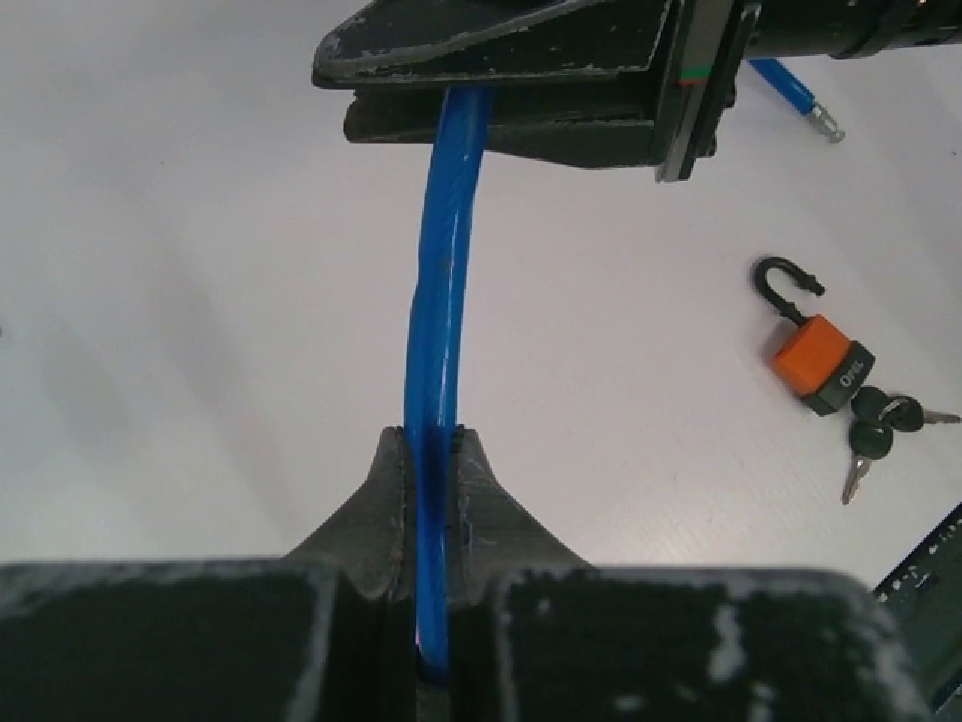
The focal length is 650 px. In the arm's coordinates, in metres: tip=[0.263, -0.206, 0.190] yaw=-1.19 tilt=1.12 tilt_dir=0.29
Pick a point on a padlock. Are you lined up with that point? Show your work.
Padlock: at (822, 364)
Going straight down, the gripper lands at: (374, 482)
Error right in the picture ≈ 0.248 m
Error up in the picture ≈ 0.063 m
Picture right, in the arm's axes = (cos(yaw), sin(yaw)) = (cos(-1.19), sin(-1.19)) = (0.372, -0.928)
Picture up, in the arm's axes = (-sin(yaw), cos(yaw)) = (0.928, 0.372)
Move = error right * picture right + error up * picture up = 0.248 * (0.372, -0.928) + 0.063 * (0.928, 0.372) = (0.151, -0.207) m
Goal = tip + move = (0.263, -0.206) + (0.151, -0.207) = (0.414, -0.413) m
Distance to move = sqrt(0.151^2 + (-0.207)^2) = 0.256 m
Lined up (within 0.02 m)? 0.256 >= 0.02, so no
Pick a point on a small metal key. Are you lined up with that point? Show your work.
Small metal key: at (872, 436)
Going straight down, the gripper lands at: (374, 482)
Error right in the picture ≈ 0.286 m
Error up in the picture ≈ 0.025 m
Picture right, in the arm's axes = (cos(yaw), sin(yaw)) = (cos(-1.19), sin(-1.19)) = (0.372, -0.928)
Picture up, in the arm's axes = (-sin(yaw), cos(yaw)) = (0.928, 0.372)
Move = error right * picture right + error up * picture up = 0.286 * (0.372, -0.928) + 0.025 * (0.928, 0.372) = (0.130, -0.256) m
Goal = tip + move = (0.263, -0.206) + (0.130, -0.256) = (0.393, -0.462) m
Distance to move = sqrt(0.130^2 + (-0.256)^2) = 0.287 m
Lined up (within 0.02 m)? 0.287 >= 0.02, so no
